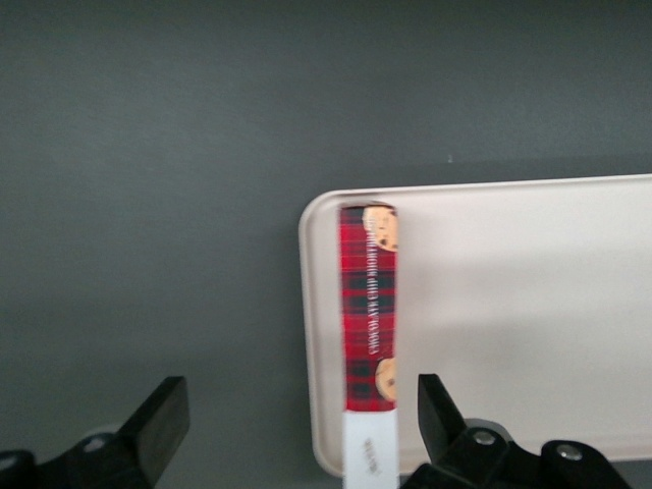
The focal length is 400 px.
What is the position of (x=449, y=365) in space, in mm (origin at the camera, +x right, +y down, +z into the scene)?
(105, 101, 343)

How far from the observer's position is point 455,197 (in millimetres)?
327

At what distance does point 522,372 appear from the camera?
13.59 inches

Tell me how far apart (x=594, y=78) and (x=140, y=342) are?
436 mm

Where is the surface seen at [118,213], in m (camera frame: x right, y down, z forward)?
(-0.173, -0.030, 0.324)

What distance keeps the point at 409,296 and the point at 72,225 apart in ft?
0.94

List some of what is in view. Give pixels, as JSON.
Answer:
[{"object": "box", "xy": [368, 306]}]

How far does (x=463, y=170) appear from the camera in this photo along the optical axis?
12.84 inches

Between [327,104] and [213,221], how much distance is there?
0.13m

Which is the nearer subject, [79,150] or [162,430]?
[162,430]

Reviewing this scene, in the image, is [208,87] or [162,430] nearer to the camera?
[162,430]

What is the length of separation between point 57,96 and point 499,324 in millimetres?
406

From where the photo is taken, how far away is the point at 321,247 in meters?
0.33

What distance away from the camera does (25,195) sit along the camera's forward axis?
1.044 feet

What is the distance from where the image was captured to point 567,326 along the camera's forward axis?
0.34 meters

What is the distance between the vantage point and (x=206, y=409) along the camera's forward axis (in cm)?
34.8

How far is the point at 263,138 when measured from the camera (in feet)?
1.05
